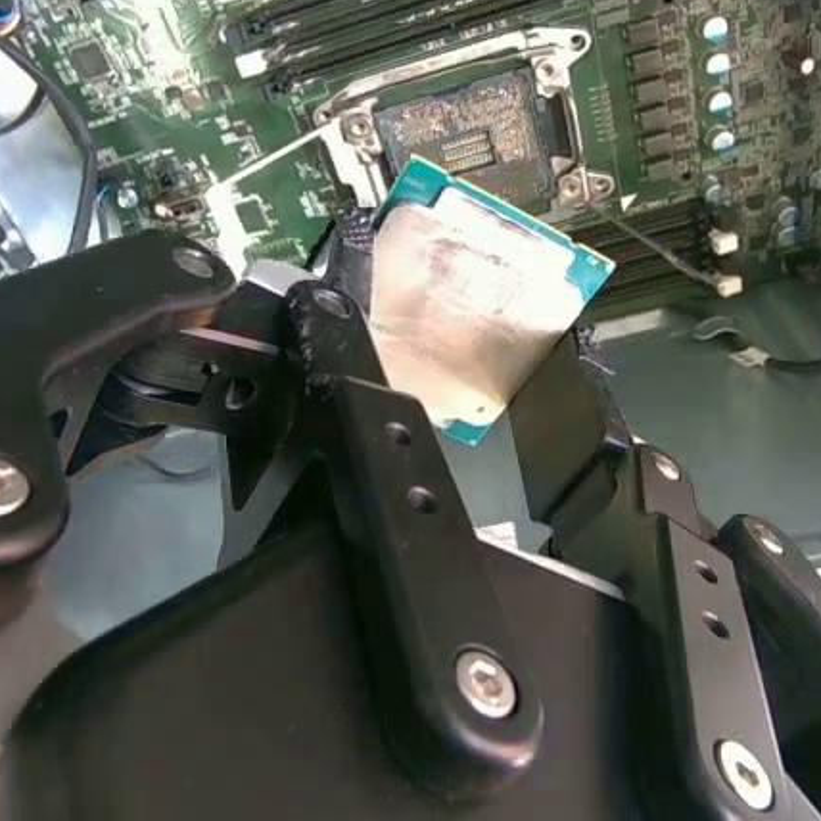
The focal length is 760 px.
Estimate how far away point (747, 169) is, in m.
0.291
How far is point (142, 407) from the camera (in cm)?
10.0
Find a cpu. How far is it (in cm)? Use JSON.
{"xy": [478, 315], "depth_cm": 14.6}
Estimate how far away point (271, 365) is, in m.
0.108
